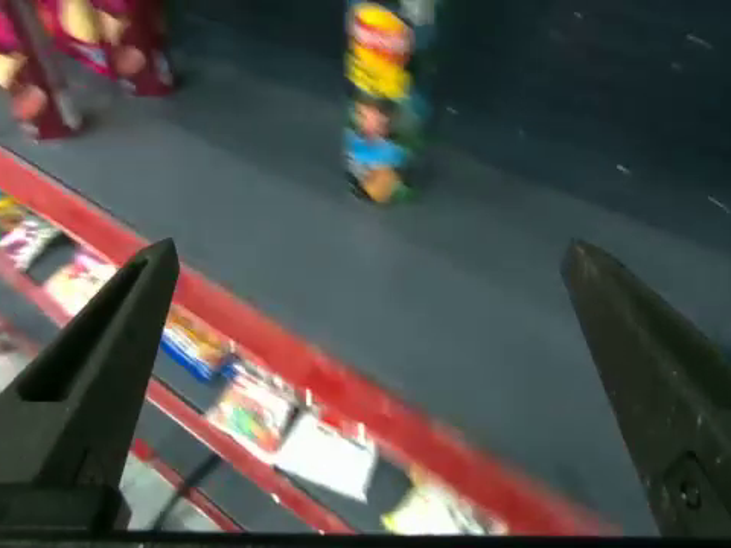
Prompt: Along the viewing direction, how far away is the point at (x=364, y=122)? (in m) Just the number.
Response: 0.413

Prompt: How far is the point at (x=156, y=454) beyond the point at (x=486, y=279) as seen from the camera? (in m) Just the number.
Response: 0.717

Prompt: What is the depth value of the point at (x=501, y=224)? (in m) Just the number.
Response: 0.468

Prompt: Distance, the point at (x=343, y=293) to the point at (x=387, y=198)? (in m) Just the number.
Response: 0.116

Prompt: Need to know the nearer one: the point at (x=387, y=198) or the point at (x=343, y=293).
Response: point at (x=343, y=293)

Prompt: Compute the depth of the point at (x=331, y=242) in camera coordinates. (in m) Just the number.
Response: 0.443

